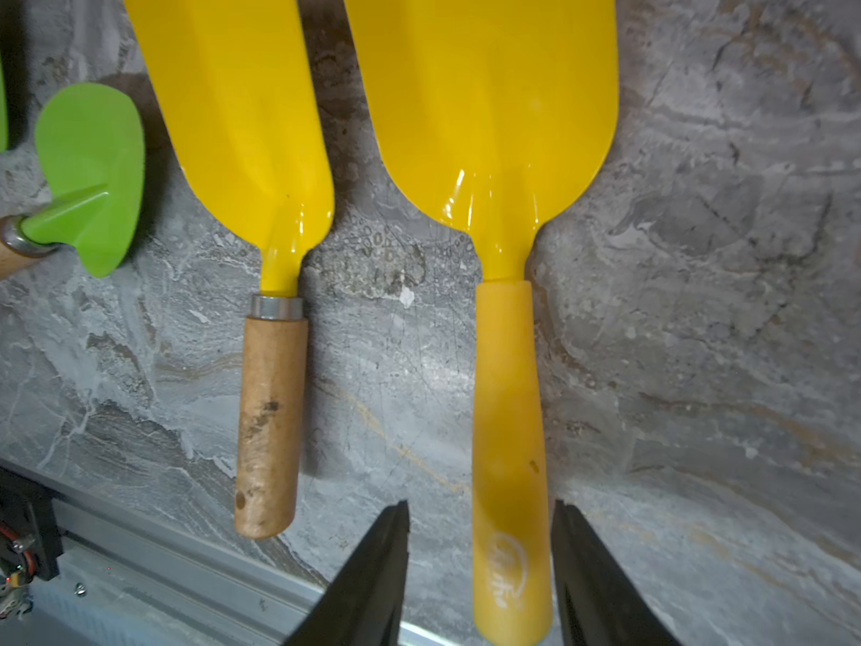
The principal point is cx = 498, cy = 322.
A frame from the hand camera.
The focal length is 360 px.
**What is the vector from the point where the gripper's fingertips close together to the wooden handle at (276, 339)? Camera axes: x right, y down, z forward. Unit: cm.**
(-7.8, -4.3, 4.0)

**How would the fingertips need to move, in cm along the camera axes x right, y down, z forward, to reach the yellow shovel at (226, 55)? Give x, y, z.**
(-9.0, -13.7, 3.1)

